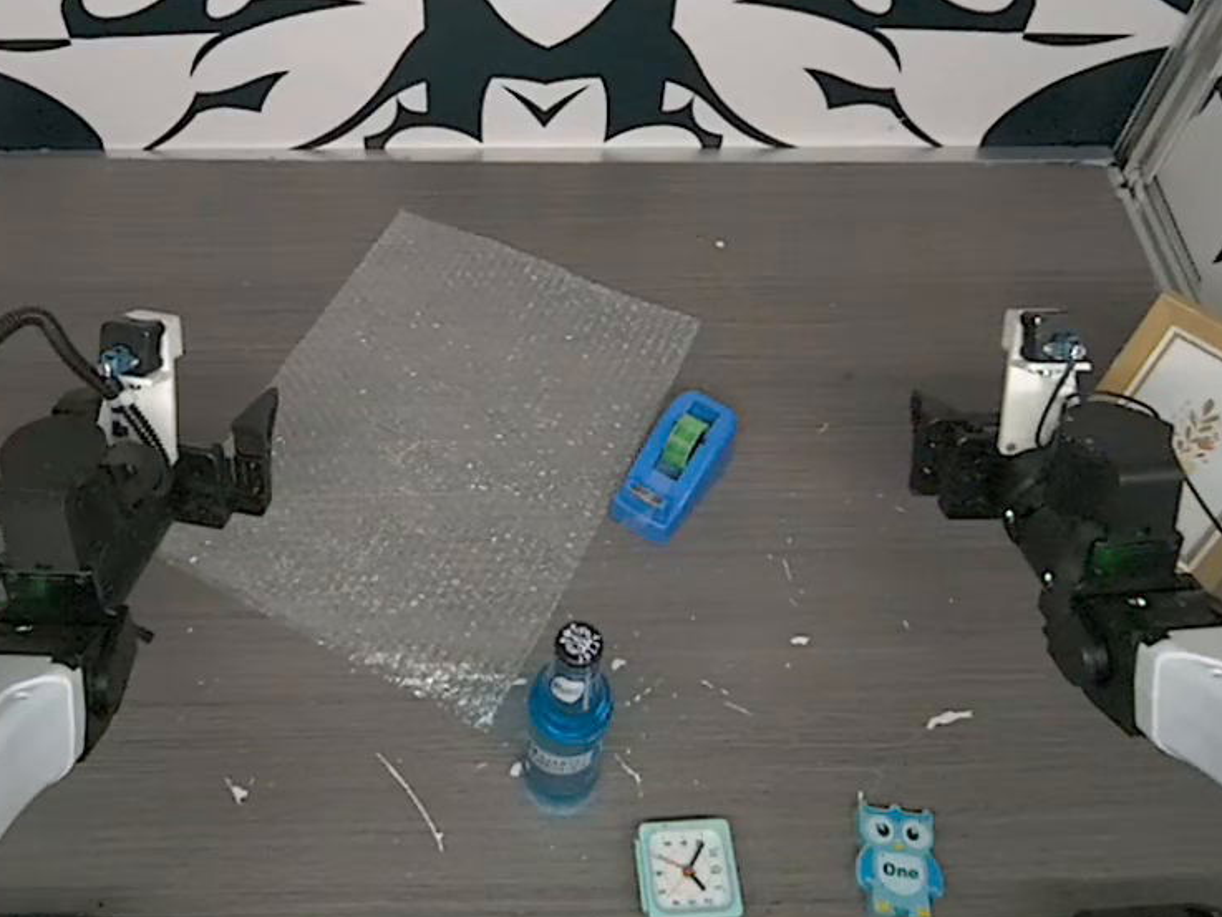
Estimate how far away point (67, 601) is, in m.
0.664
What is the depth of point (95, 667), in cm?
65.0
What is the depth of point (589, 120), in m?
1.244
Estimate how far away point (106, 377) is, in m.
0.720
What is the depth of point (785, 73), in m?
1.199
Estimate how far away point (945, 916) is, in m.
0.796
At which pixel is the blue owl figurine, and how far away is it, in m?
(902, 874), 0.810 m
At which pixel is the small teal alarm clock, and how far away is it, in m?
(688, 873), 0.802 m
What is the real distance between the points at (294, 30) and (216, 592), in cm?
51.3
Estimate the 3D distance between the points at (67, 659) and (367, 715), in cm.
31.2
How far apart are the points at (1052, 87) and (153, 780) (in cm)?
100.6
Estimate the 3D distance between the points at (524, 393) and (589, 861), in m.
0.366
